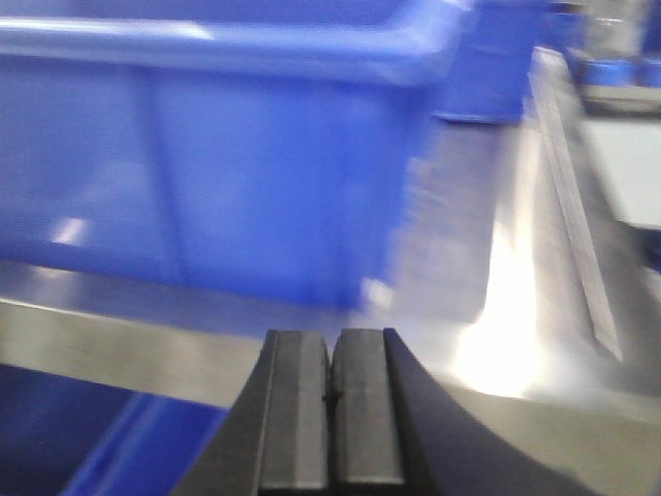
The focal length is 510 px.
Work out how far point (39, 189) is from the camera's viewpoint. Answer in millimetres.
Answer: 312
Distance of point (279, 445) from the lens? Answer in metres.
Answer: 0.076
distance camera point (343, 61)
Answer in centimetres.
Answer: 21.9
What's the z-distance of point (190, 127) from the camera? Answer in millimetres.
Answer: 264
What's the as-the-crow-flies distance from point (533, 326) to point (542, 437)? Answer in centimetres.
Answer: 6.4
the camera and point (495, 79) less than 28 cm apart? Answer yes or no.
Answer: No.
